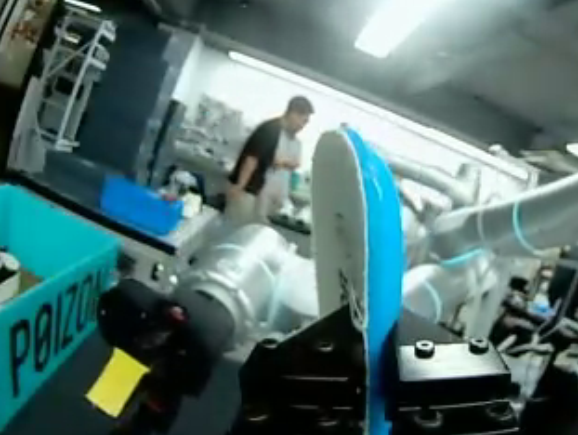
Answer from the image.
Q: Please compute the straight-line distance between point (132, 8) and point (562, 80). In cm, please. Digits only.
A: 474.3
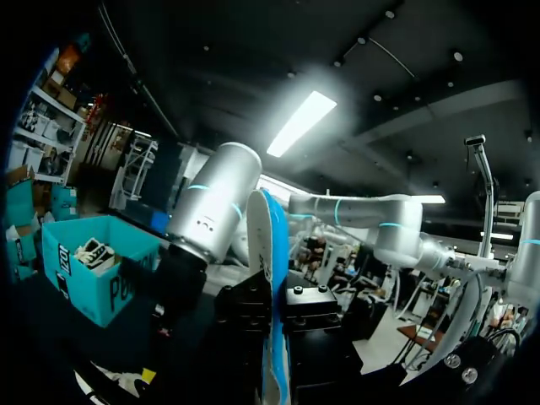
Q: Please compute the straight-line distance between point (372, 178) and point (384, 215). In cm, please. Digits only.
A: 380.9
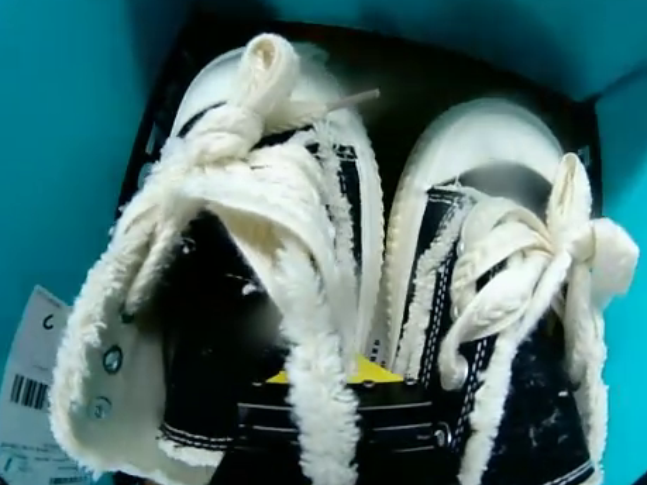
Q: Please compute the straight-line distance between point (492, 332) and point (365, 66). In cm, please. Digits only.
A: 15.6
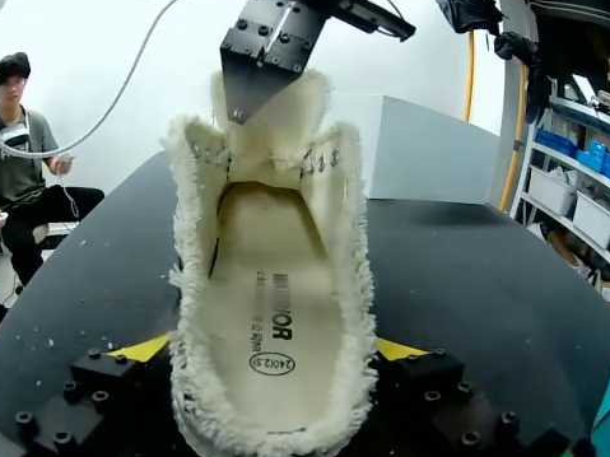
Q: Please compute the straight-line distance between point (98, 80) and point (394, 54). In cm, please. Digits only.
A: 180.1
